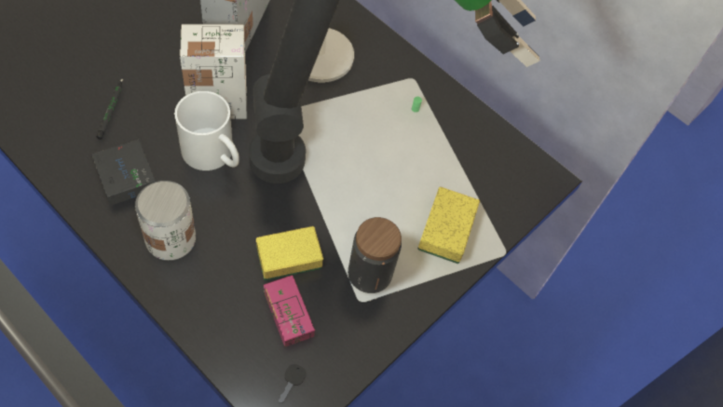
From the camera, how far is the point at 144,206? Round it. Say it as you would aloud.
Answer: one hundred nine centimetres
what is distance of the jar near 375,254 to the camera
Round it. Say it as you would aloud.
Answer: one hundred seven centimetres
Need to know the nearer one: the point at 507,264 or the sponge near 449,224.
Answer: the sponge near 449,224
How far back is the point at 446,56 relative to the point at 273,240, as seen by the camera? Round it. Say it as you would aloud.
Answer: fifty-nine centimetres
